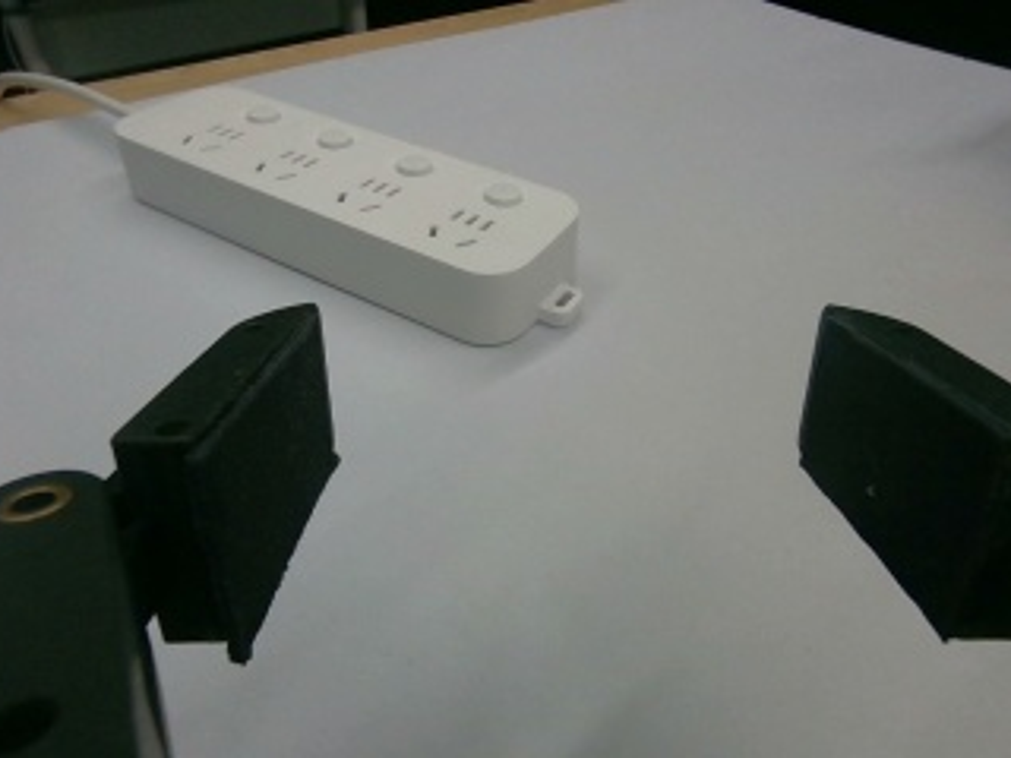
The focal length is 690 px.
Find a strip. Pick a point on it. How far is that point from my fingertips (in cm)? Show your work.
Where the fingertips would meet: at (552, 349), depth ≈ 10.8 cm
Strip: at (349, 203), depth ≈ 25.8 cm
Forward = object depth − fingertip depth = 25.8 − 10.8 = 15.0 cm
Right of the fingertips ≈ -7.0 cm
Down from the fingertips ≈ -6.2 cm
Distance = √(forward² + right² + down²) = √(15.0² + (-7.0)² + (-6.2)²) = 17.7 cm
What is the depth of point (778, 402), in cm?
23.6
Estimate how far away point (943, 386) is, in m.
0.081
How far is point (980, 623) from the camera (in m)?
0.080
